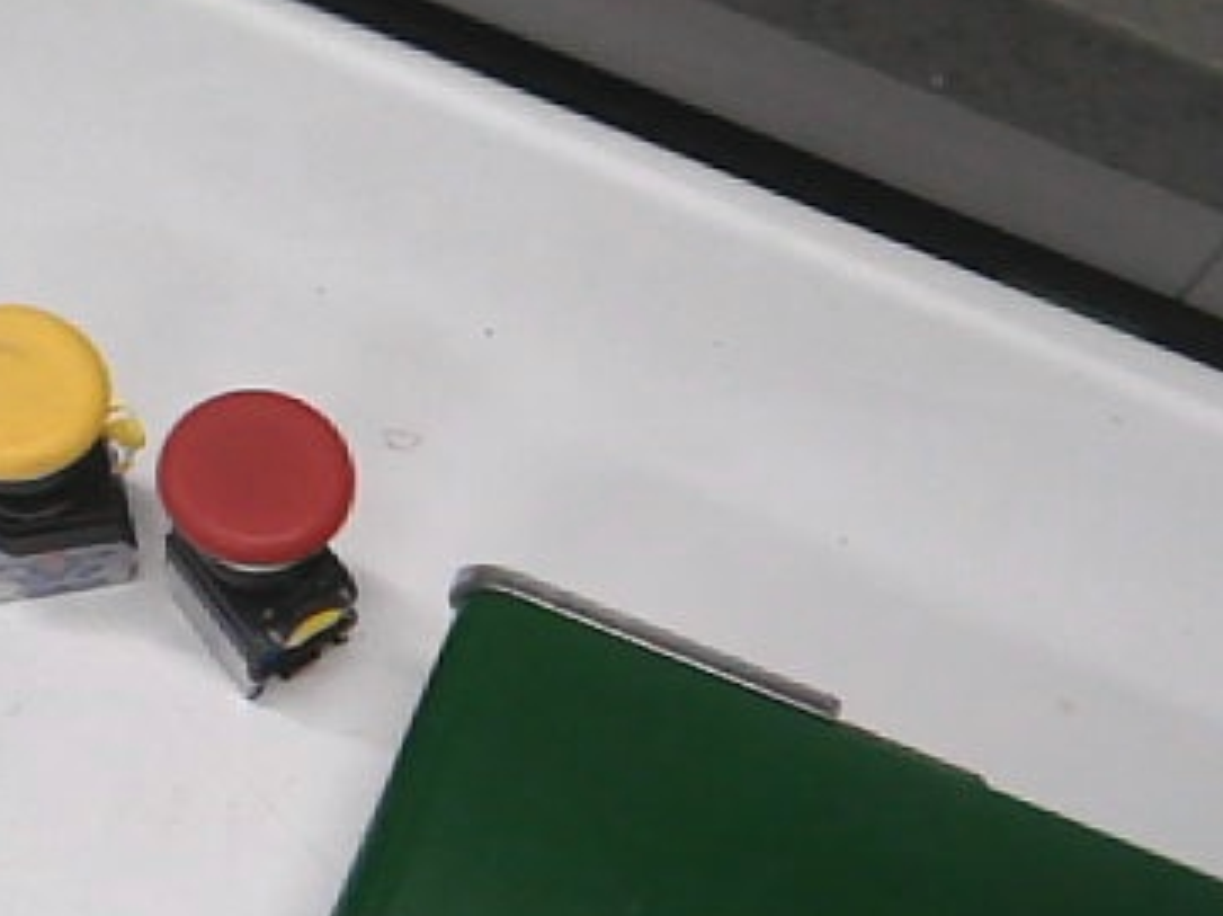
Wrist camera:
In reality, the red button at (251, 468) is 4cm wide.
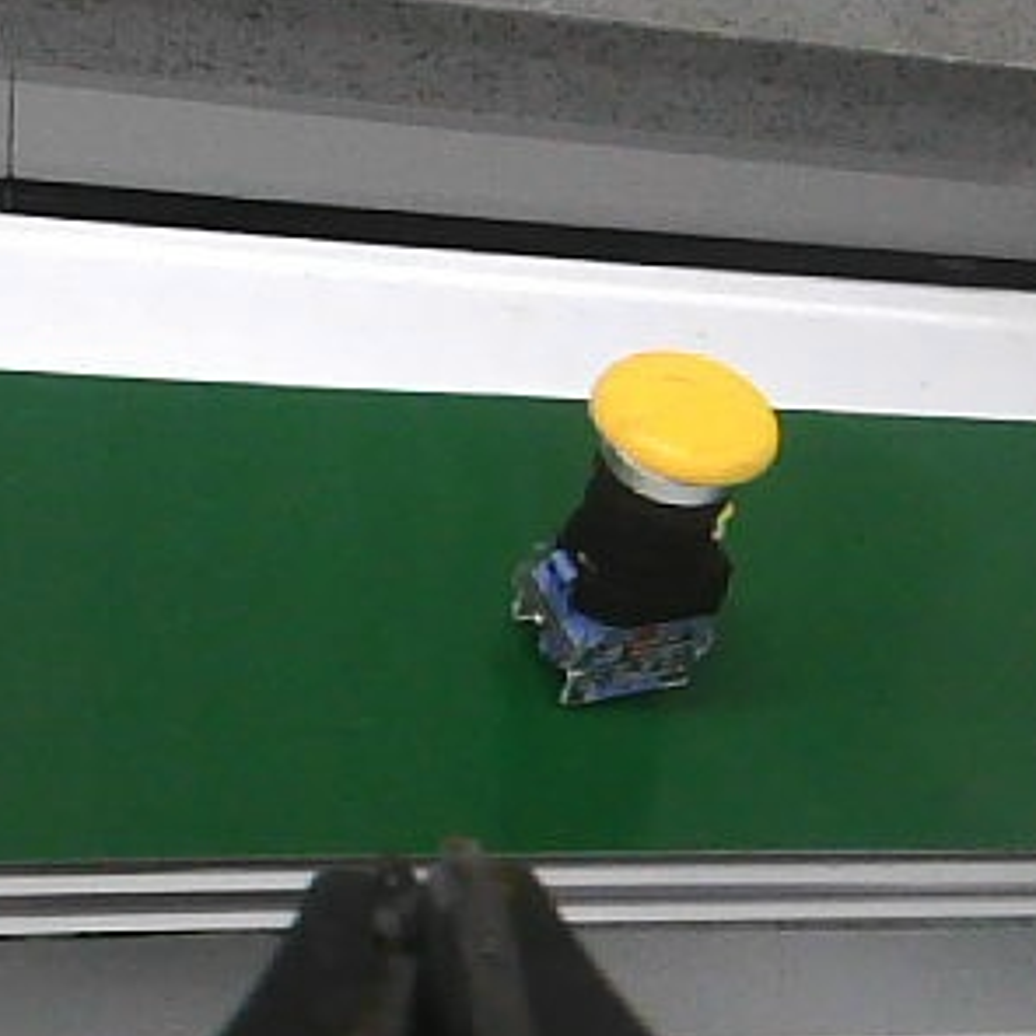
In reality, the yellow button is 4cm wide.
